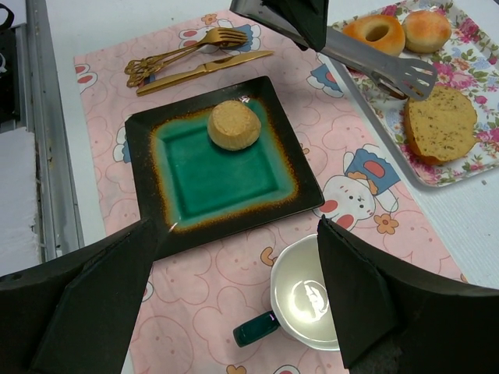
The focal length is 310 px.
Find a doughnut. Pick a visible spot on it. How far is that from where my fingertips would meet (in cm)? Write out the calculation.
Where the fingertips would meet: at (236, 225), depth ~ 14.9 cm
Doughnut: at (378, 30), depth ~ 42.9 cm
Ahead = object depth - fingertip depth = 42.9 - 14.9 = 28.0 cm
Right of the fingertips ~ 18.9 cm
Down from the fingertips ~ -24.5 cm
Straight-line distance = sqrt(ahead**2 + right**2 + down**2) = sqrt(28.0**2 + 18.9**2 + (-24.5)**2) = 41.7 cm
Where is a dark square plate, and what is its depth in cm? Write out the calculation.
Pixel: (207, 190)
Edges: (136, 190), (295, 137)
Size in the image = sqrt((295 - 136)**2 + (190 - 137)**2) = 168 px
Actual size ~ 20.4 cm
Distance from the camera = focal length * actual size / size in the image = 310 * 20.4 / 168 = 37.6 cm
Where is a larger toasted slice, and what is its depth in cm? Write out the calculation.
Pixel: (439, 122)
Edges: (409, 141), (474, 109)
Size in the image = sqrt((474 - 409)**2 + (141 - 109)**2) = 72 px
Actual size ~ 9.0 cm
Distance from the camera = focal length * actual size / size in the image = 310 * 9.0 / 72 = 38.8 cm
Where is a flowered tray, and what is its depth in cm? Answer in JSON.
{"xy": [466, 65], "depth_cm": 43.1}
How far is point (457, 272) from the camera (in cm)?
32.5
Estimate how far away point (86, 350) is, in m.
0.085
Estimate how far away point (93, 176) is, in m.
0.404
